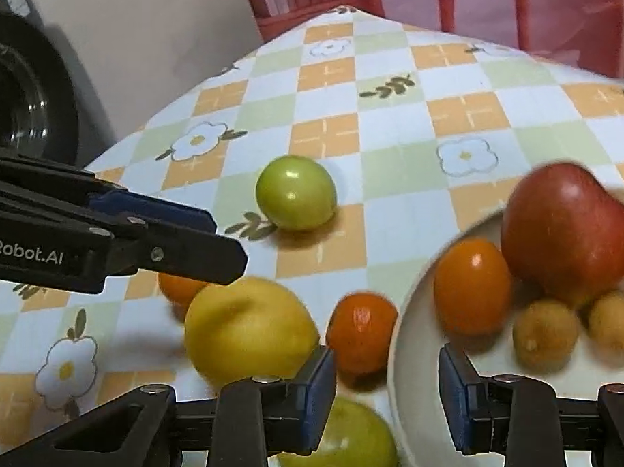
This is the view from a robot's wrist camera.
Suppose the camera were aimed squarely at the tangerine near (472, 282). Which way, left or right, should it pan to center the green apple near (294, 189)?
Left
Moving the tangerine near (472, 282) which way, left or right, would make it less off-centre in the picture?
Left
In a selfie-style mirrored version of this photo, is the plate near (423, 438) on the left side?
Yes
